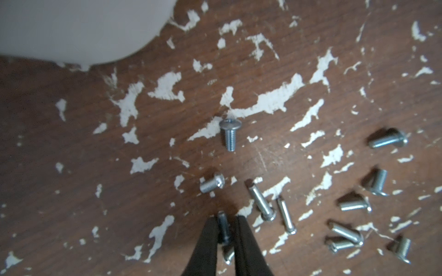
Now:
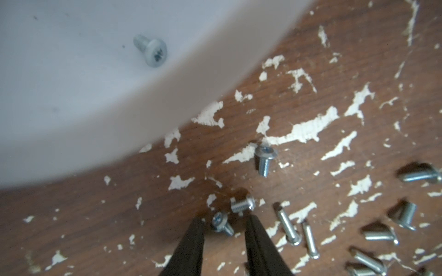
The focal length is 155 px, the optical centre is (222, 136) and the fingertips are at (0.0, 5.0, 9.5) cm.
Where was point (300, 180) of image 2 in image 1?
[271, 154]
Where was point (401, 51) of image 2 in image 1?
[360, 13]
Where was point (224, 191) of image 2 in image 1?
[192, 170]
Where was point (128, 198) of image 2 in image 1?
[86, 186]
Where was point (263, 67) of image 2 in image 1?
[221, 33]
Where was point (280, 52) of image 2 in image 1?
[237, 16]
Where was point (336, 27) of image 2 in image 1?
out of view
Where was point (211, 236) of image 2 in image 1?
[183, 222]
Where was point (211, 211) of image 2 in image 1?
[180, 194]
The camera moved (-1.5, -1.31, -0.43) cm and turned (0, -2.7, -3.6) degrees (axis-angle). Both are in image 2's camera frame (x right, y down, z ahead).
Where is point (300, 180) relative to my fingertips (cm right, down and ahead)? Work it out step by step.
Match in image 1: (271, 154)
Lens distortion: small
With the camera's turn undone = (271, 154) rotated by (0, 2.7, 3.6) degrees = (278, 158)
Shift in x = 278 - 300 = -22 px
Pixels from centre = 278 - 222 = 56 px
Depth = (focal length * move right - pixels from centre * move ahead) / shift = (155 * (-1.5) - 56 * (-0.43)) / (-22) = (-232.5 - (-24.08)) / (-22) = -208.42 / (-22) = 9.5 cm
Right of the camera ~ 4.7 cm
Down from the camera ~ 2.5 cm
Offset = (right, down, depth) - fingertips = (4.7, 2.5, 9.5) - (0.0, 5.0, 9.5) = (4.7, -2.5, 0.0) cm
Is that point where the fingertips would close? no
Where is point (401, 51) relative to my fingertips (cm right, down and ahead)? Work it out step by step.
Match in image 1: (360, 13)
Lens distortion: small
With the camera's turn undone = (360, 13) rotated by (0, 2.7, 3.6) degrees = (382, 17)
Shift in y = 17 - 51 = -34 px
Pixels from centre = 17 - 136 = -119 px
Depth = (focal length * move down - pixels from centre * move ahead) / shift = (155 * (-1.31) - (-119) * (-0.43)) / (-34) = (-203.05 - 51.17) / (-34) = -254.22 / (-34) = 7.5 cm
Right of the camera ~ 8.6 cm
Down from the camera ~ -3.8 cm
Offset = (right, down, depth) - fingertips = (8.6, -3.8, 7.5) - (0.0, 5.0, 9.5) = (8.6, -8.8, -2.0) cm
Is that point where the fingertips would close? no
